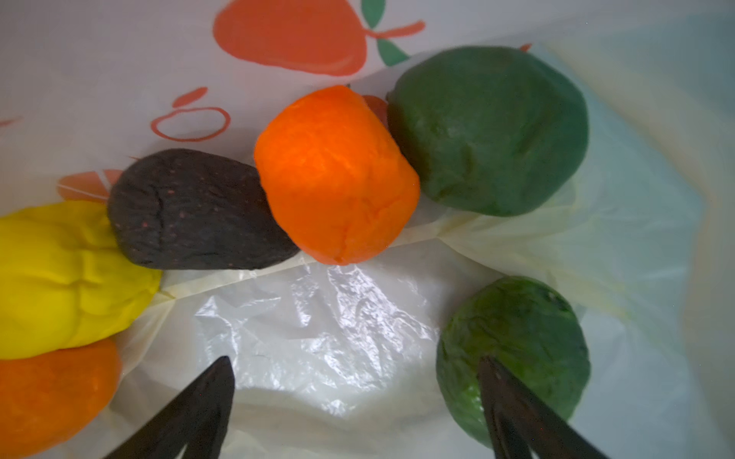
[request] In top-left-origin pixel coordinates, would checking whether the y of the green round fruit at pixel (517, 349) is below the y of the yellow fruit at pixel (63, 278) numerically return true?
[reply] No
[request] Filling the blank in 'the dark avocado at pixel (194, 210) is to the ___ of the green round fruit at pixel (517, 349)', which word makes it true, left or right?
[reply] Left
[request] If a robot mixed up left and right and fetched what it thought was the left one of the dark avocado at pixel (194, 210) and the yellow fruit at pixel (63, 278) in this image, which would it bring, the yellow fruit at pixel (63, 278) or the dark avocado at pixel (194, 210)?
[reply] The dark avocado
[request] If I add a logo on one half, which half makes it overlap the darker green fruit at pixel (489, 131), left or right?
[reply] Right
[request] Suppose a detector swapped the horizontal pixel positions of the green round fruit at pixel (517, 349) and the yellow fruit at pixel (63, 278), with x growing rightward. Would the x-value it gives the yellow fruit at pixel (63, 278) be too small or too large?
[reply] Too large
